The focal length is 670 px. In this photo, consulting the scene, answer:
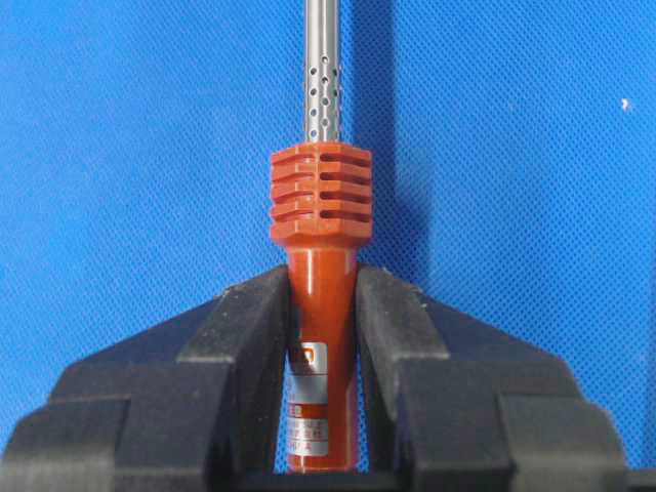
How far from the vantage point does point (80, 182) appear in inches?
7.16

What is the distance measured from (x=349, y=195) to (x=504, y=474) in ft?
0.30

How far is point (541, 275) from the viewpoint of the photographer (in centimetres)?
15.7

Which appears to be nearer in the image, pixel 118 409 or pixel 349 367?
pixel 118 409

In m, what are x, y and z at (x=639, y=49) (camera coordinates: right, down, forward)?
(0.075, -0.049, 0.159)

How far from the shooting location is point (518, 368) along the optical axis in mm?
82

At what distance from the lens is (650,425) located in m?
0.15

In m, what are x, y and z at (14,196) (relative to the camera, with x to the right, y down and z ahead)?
(-0.085, -0.016, 0.184)

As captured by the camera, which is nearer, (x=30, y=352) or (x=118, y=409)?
(x=118, y=409)

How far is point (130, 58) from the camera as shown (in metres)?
0.18

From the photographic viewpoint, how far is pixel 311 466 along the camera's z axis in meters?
0.15

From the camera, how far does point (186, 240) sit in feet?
0.57

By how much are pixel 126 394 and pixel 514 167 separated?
0.11 meters

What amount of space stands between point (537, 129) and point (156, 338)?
108 millimetres

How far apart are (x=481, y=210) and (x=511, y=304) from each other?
0.02 metres

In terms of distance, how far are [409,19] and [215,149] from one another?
60 millimetres

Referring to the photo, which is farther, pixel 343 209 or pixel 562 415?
pixel 343 209

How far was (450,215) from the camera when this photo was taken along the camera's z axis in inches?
6.36

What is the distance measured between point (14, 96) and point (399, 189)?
0.11 metres

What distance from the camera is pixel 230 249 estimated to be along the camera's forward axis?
0.17 m

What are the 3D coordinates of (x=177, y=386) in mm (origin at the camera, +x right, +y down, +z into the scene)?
(-17, 16, 79)
